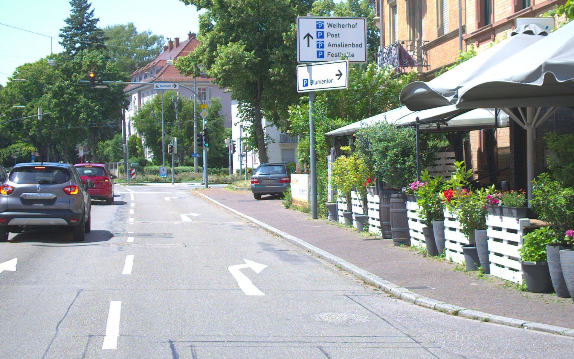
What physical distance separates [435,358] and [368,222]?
13234 millimetres

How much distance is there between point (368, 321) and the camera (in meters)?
10.3

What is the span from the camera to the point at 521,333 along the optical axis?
9798 millimetres

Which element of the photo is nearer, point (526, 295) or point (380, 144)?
point (526, 295)

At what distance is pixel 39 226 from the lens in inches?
785

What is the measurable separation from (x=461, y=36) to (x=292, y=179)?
14.9 metres

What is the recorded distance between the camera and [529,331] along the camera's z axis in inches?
393

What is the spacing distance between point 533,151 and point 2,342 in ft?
44.6

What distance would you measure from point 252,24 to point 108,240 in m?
32.1

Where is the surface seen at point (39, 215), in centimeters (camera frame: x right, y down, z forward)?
(-472, 76, 1971)

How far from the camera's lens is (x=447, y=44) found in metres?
29.0

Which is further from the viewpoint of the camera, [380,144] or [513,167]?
[513,167]

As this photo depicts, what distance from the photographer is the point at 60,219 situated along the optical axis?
19.7 meters

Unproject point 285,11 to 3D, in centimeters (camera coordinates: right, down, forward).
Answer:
(-1, -800, 5029)

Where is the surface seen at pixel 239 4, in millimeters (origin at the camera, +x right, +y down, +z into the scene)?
(-2274, -8366, 50465)

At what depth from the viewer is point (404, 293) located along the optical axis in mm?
12651

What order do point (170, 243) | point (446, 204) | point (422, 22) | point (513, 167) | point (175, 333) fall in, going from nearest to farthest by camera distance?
point (175, 333)
point (446, 204)
point (170, 243)
point (513, 167)
point (422, 22)

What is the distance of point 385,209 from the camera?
68.4ft

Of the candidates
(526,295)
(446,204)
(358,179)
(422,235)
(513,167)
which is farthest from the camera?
(513,167)

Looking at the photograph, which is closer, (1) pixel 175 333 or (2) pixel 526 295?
(1) pixel 175 333

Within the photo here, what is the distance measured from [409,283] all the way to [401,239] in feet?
19.9

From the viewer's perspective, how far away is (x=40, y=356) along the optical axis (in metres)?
8.09

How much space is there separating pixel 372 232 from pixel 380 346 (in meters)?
12.7
